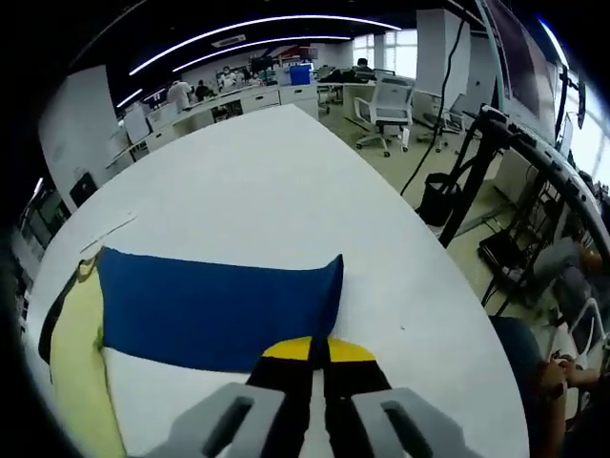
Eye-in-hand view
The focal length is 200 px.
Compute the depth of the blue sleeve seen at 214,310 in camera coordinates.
Maybe 160 mm.
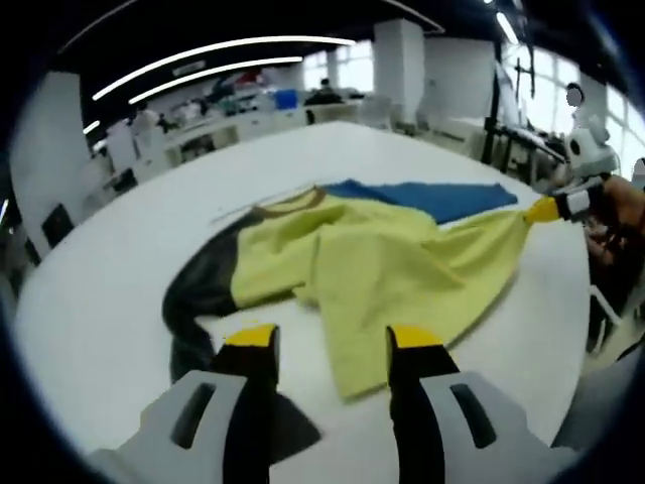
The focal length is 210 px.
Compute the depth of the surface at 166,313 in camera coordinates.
Maybe 170 mm.
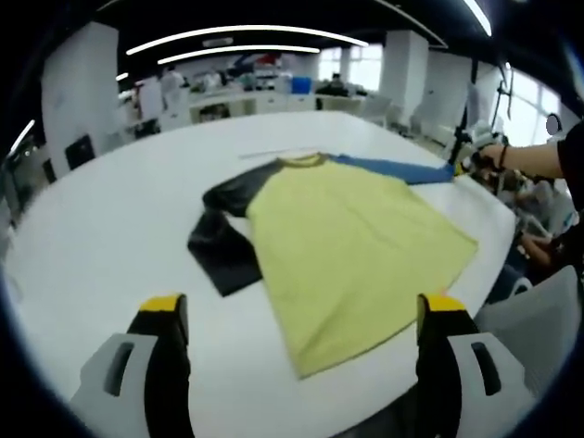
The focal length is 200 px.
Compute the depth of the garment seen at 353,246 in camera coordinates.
Maybe 264 mm.
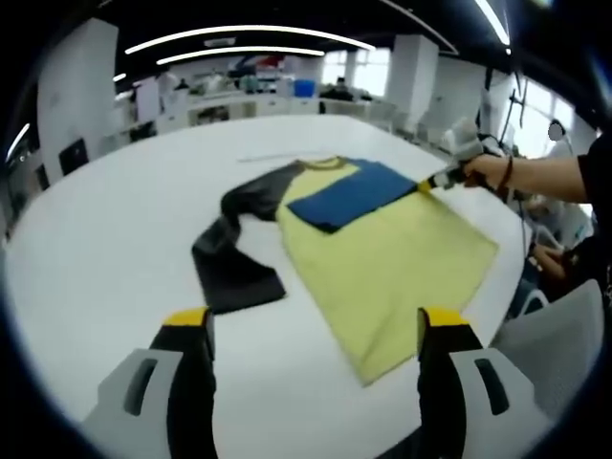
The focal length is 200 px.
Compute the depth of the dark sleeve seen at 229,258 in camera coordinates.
Maybe 228 mm.
